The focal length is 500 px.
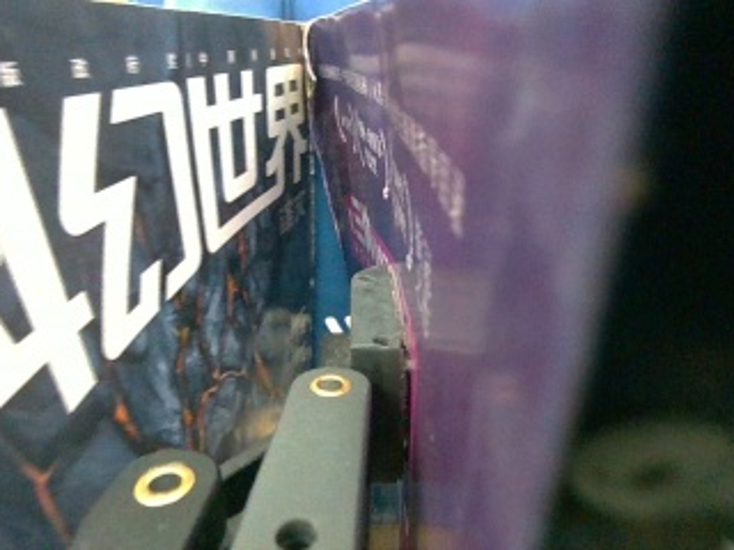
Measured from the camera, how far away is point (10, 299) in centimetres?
6.2

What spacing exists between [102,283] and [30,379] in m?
0.020

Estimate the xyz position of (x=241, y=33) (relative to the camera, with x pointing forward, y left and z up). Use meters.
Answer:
(0.126, 0.032, 0.062)

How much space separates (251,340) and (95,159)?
0.088 m

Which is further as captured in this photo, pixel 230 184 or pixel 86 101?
pixel 230 184

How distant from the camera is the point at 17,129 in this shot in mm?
62

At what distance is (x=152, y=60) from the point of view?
9.1 centimetres

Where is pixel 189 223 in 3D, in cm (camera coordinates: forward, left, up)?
(11.0, 3.9, 1.1)

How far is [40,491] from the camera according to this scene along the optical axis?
0.221ft

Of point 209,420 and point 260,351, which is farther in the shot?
point 260,351

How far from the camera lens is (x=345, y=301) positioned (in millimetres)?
228

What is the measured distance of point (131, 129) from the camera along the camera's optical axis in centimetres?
8.6

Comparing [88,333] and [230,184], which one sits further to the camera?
[230,184]

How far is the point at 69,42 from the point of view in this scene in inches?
2.80

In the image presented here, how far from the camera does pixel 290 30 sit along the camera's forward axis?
160mm

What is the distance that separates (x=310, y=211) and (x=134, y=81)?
4.80 inches

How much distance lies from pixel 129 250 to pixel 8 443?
0.036 metres
